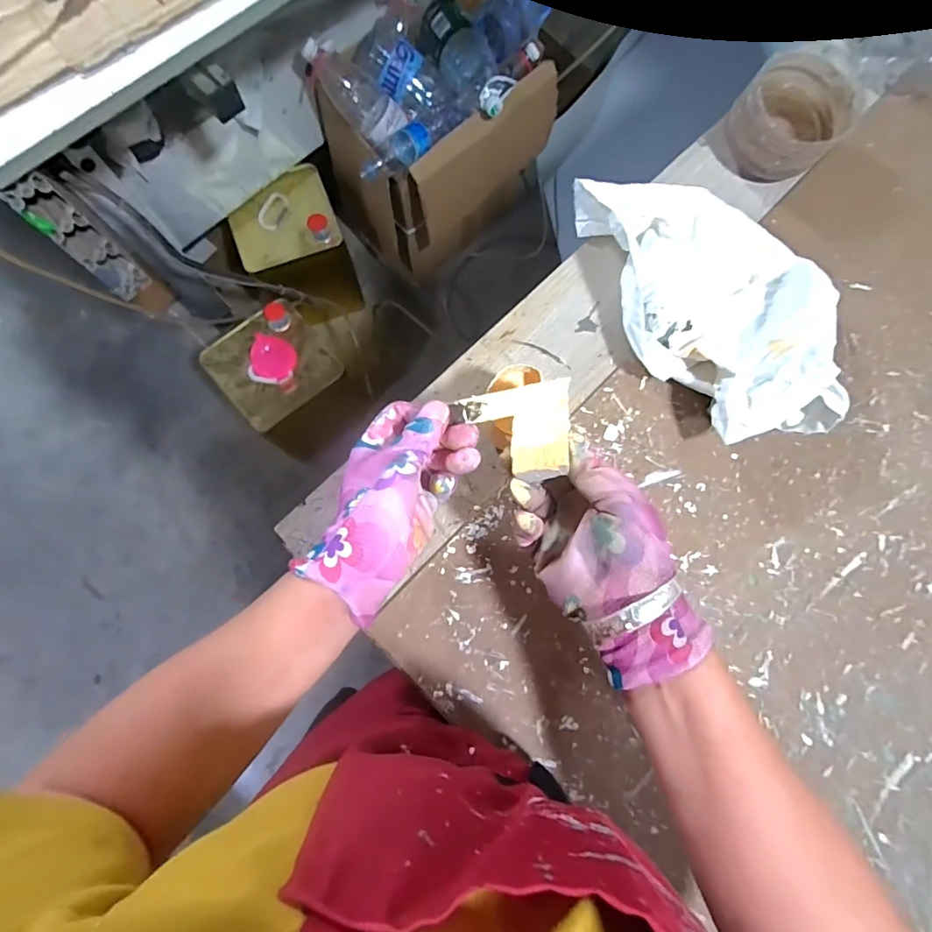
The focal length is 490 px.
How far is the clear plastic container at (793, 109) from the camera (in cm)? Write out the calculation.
Edges: (738, 173), (842, 70)
Real span ~ 14.4 cm
Apparent span = sqrt((842 - 738)**2 + (173 - 70)**2) = 146 px
Depth = focal length * real span / apparent span = 490 * 14.4 / 146 = 48.3 cm
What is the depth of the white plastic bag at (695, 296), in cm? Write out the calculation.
Edges: (576, 179), (842, 420)
Real span ~ 31.5 cm
Apparent span = sqrt((842 - 576)**2 + (420 - 179)**2) = 359 px
Depth = focal length * real span / apparent span = 490 * 31.5 / 359 = 43.0 cm
